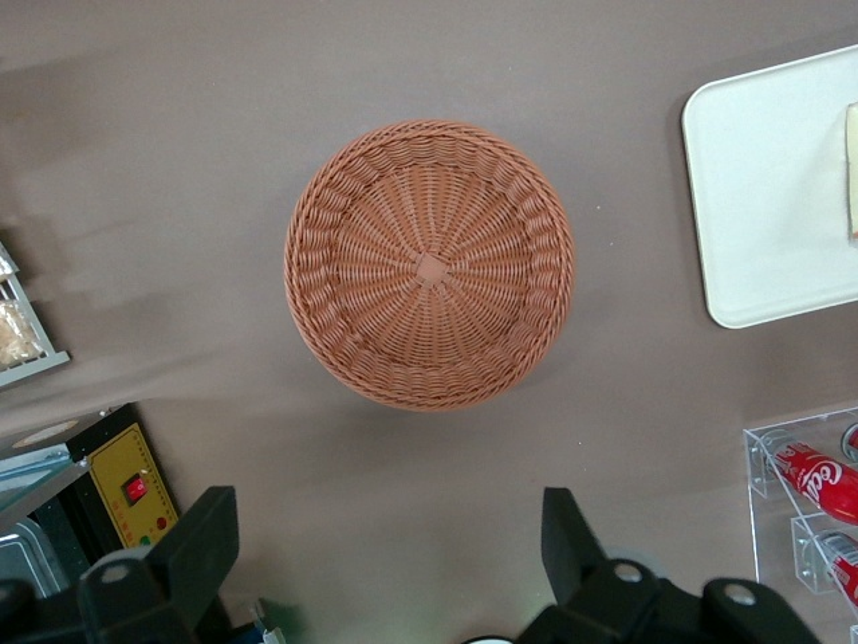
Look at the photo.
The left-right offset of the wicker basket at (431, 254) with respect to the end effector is 13 mm to the right.
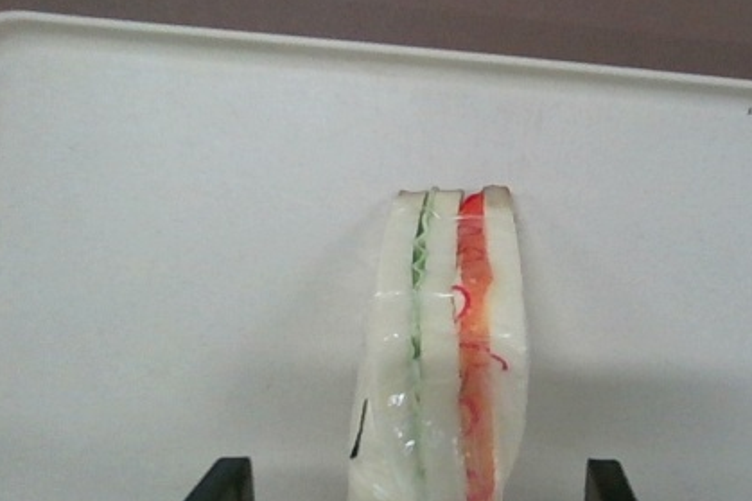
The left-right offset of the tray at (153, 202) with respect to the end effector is 112 mm to the left.
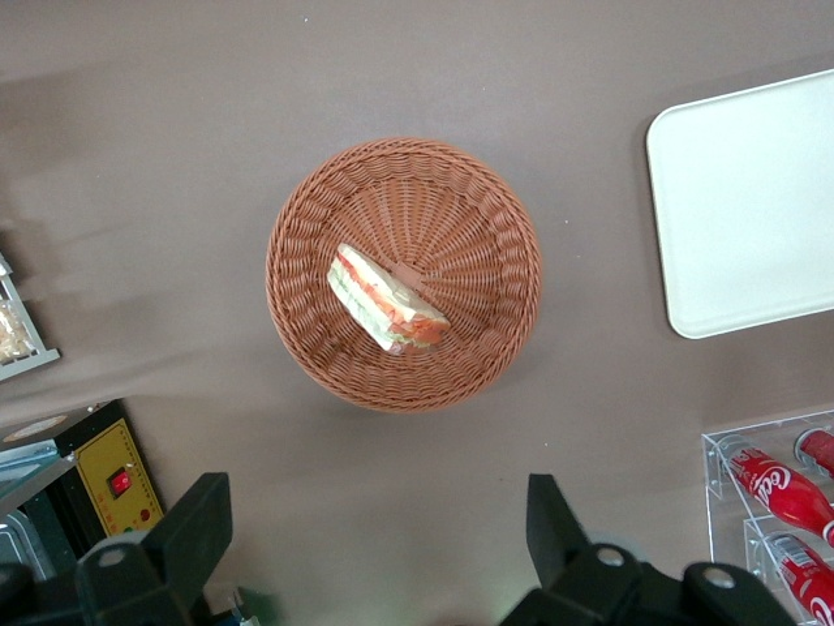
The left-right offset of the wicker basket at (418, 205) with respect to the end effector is 13 mm to the right.
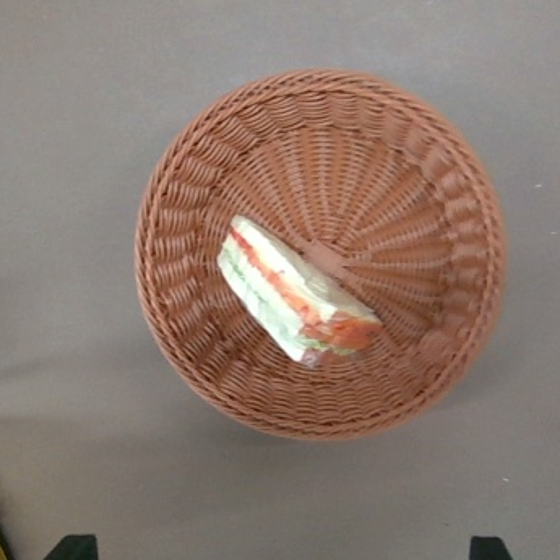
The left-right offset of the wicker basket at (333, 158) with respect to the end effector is 13 mm to the right.
